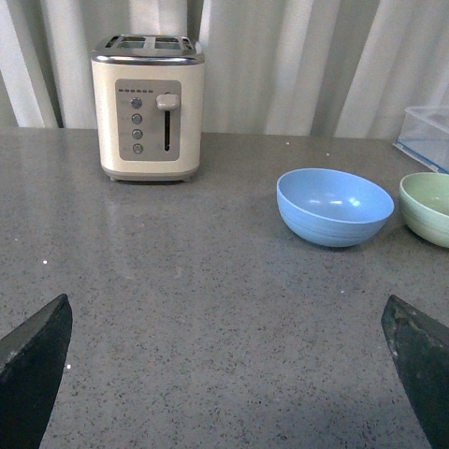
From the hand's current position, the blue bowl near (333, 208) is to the right.
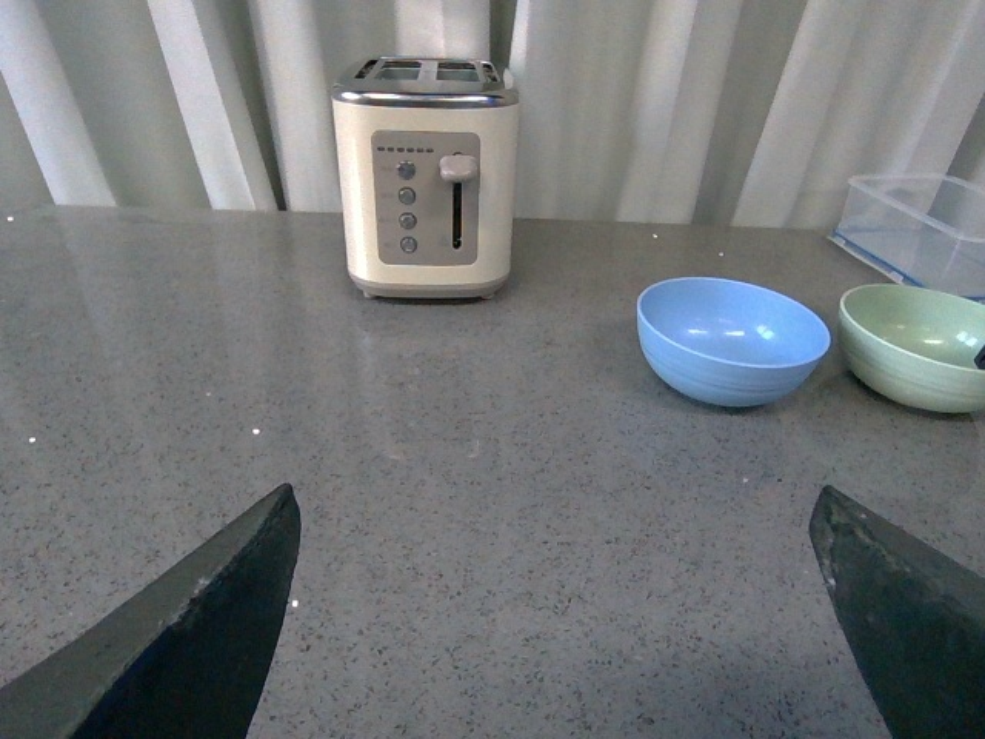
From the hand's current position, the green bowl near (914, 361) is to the right.
